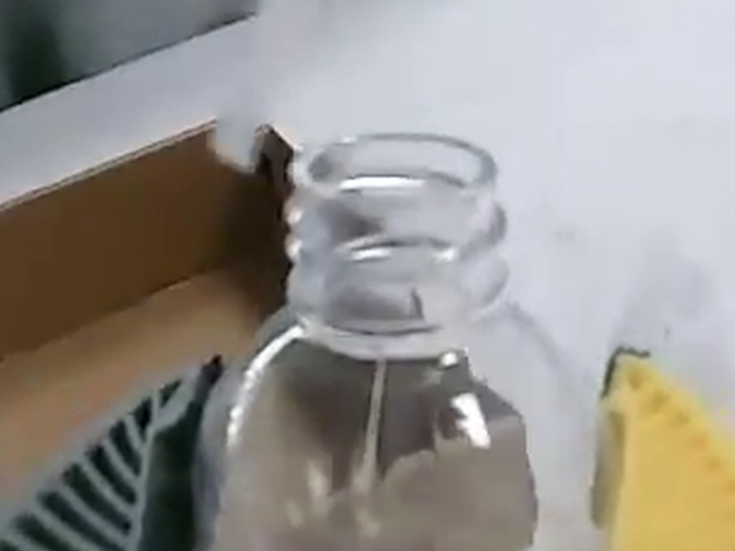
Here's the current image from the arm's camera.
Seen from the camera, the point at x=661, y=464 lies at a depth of 11 centimetres.
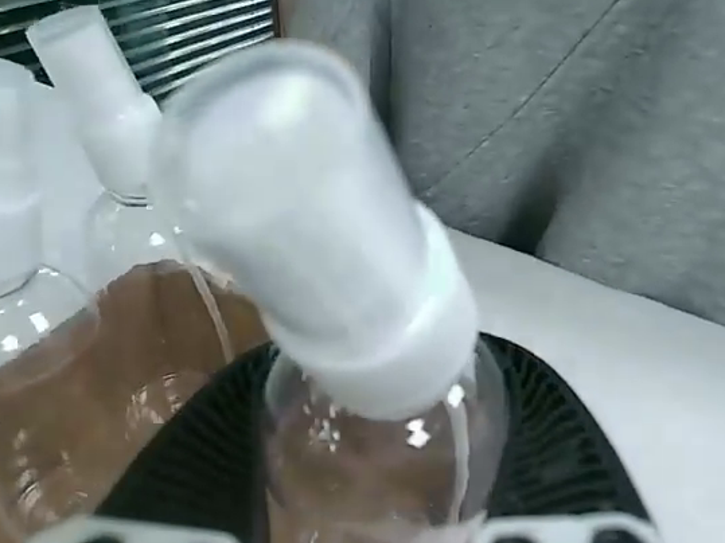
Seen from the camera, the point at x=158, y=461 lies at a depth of 9 centimetres.
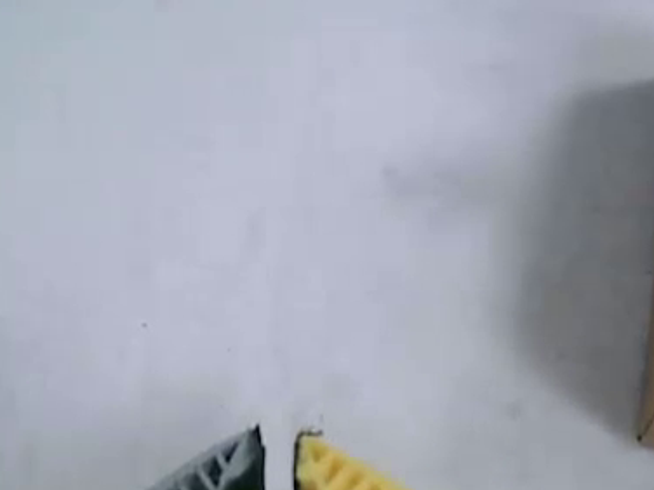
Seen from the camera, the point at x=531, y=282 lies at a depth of 22 centimetres.
